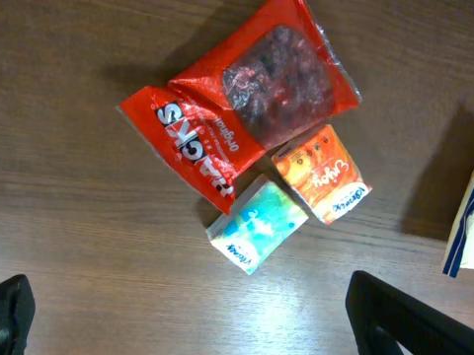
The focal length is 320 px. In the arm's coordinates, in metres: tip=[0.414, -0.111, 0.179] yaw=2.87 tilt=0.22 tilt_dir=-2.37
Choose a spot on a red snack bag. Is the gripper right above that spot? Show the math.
Red snack bag: at (267, 85)
Where the gripper would land: (168, 171)
Offset right in the image ≈ 0.072 m
Offset up in the image ≈ 0.063 m
Image right, in the arm's axes = (cos(yaw), sin(yaw)) = (cos(2.87), sin(2.87)) = (-0.963, 0.268)
Image up, in the arm's axes = (-sin(yaw), cos(yaw)) = (-0.268, -0.963)
Move = offset right × image right + offset up × image up = 0.072 × (-0.963, 0.268) + 0.063 × (-0.268, -0.963) = (-0.086, -0.041) m
Goal = tip + move = (0.414, -0.111) + (-0.086, -0.041) = (0.328, -0.152) m
Distance to move = √((-0.086)² + (-0.041)²) = 0.095 m
Lined up (within 0.02 m)? 0.095 ≥ 0.02, so no
